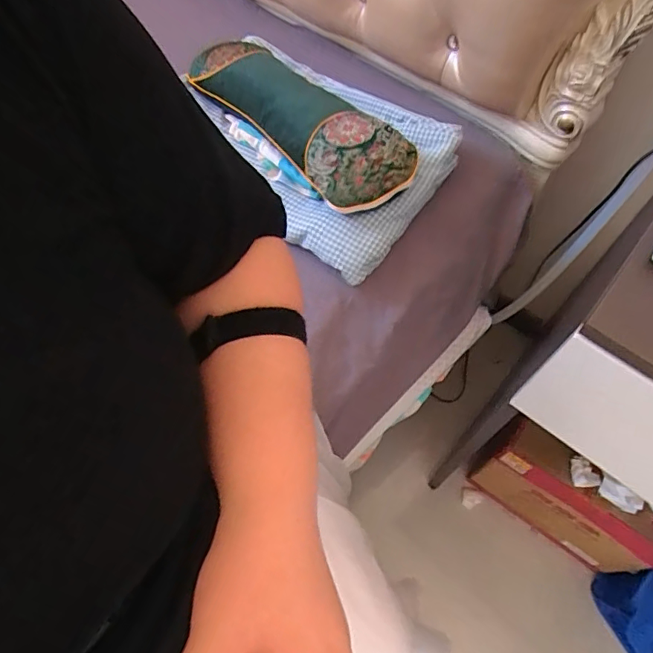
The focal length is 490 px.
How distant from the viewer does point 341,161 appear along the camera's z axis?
24.93 inches

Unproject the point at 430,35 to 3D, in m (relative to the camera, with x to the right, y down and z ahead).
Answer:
(0.151, -0.420, 0.708)

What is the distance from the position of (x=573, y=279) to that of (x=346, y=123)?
0.68 meters

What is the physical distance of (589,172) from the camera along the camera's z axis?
1.05m

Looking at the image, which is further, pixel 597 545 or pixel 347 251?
pixel 597 545

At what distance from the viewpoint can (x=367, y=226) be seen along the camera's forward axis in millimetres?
675

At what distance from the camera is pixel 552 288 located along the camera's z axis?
111.1 cm

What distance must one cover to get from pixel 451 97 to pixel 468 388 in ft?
2.60

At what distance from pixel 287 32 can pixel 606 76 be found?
1.941 feet

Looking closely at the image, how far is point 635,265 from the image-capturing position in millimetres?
463

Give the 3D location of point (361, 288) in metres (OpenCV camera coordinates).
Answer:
(0.048, -0.052, 0.685)

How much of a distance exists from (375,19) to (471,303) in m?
0.49

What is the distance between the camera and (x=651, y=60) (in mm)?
756

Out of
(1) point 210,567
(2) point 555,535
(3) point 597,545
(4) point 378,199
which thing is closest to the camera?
(1) point 210,567

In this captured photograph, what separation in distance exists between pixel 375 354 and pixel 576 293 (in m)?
0.62

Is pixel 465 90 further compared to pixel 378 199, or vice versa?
pixel 465 90

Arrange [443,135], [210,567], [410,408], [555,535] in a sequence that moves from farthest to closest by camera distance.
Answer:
[555,535], [410,408], [443,135], [210,567]

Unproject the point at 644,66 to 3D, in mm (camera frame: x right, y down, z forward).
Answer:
(502, -411, 774)

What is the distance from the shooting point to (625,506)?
80.5cm

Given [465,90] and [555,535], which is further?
[555,535]

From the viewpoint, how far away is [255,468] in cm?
24.1

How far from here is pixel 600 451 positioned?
53.8 cm

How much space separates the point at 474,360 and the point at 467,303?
0.59m
